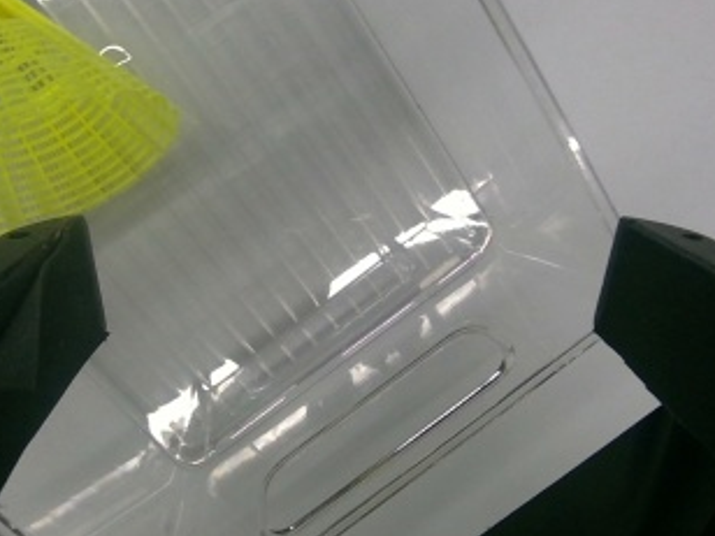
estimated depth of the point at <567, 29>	7.4 inches
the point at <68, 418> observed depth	7.1 inches
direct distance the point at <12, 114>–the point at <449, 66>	5.6 inches
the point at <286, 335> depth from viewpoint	7.5 inches
